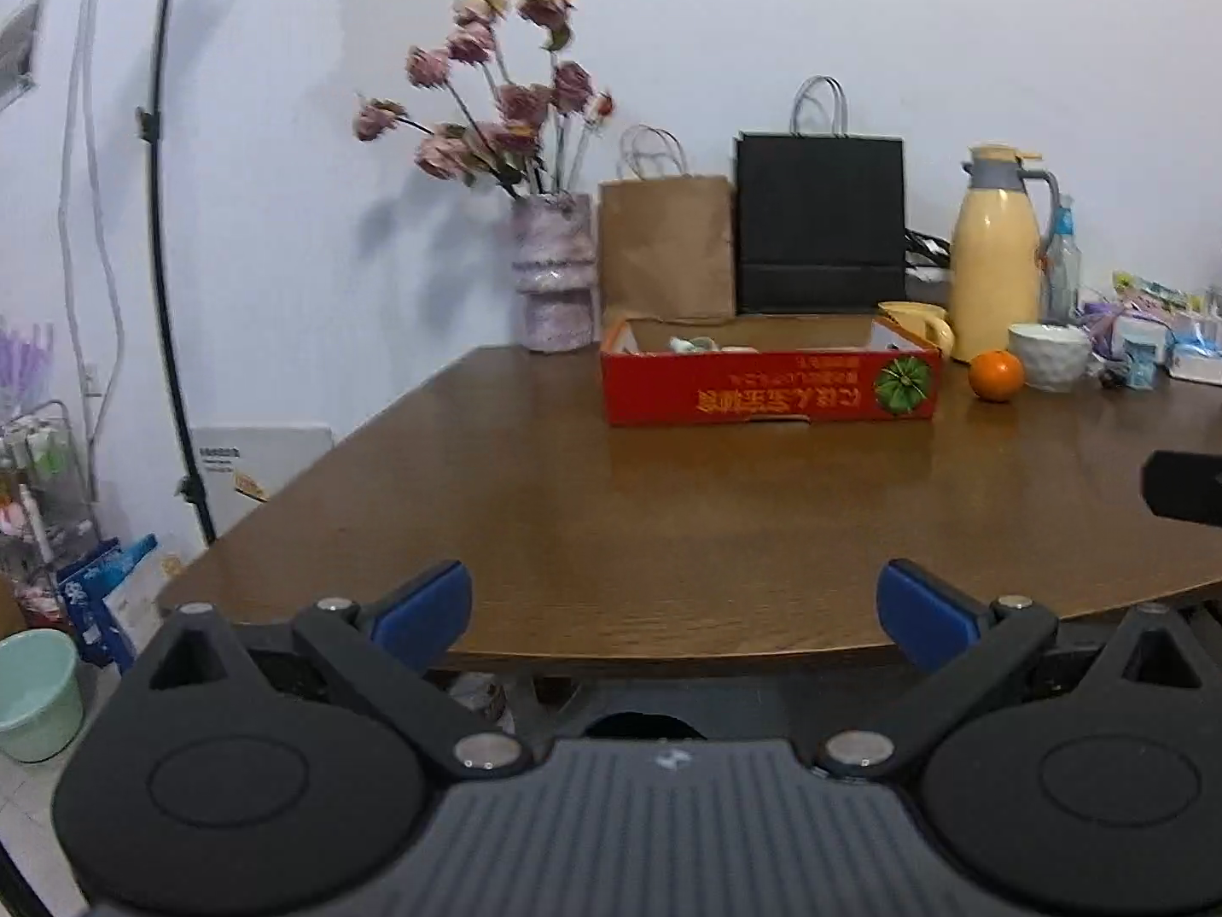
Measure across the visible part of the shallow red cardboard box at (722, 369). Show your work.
Real size ≈ 32.7 cm
Opposite edges: (602, 371), (940, 366)
Size in the image = √((940 - 602)² + (371 - 366)²) = 338 px
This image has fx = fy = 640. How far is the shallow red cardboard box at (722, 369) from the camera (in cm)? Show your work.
Depth = focal length · real size / size in the image = 640 · 32.7 / 338 = 61.9 cm
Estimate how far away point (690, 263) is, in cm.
96.0
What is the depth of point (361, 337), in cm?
108.1
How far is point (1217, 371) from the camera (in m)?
0.715
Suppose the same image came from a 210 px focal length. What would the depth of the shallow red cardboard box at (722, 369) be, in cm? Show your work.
Depth = focal length · real size / size in the image = 210 · 32.7 / 338 = 20.3 cm
